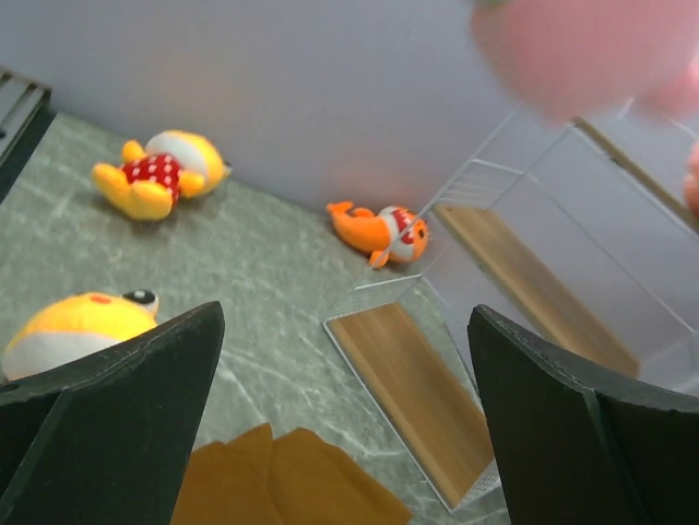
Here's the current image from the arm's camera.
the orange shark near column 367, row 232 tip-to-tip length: 18.4 centimeters.
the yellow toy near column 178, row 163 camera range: 58.5 centimeters.
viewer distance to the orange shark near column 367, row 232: 81.8 centimeters.
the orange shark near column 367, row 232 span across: 10.7 centimeters.
